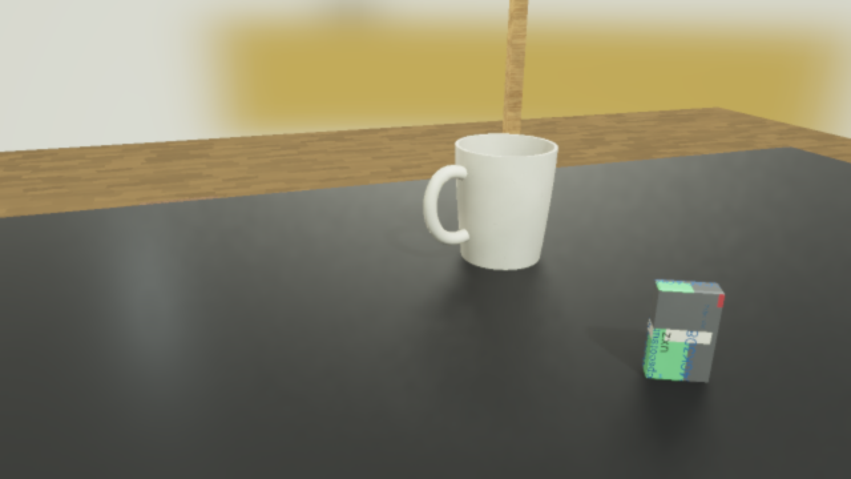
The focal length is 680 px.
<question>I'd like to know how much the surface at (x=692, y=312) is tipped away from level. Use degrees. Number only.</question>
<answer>90</answer>
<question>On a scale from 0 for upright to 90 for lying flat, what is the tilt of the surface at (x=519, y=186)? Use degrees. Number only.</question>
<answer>4</answer>
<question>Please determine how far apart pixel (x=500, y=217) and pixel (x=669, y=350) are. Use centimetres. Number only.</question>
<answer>16.8</answer>
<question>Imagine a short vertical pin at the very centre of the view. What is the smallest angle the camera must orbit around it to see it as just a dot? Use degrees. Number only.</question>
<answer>69</answer>
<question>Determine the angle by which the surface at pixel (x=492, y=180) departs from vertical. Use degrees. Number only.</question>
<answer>3</answer>
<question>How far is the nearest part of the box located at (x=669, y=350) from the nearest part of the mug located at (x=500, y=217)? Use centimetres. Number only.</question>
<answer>14.3</answer>
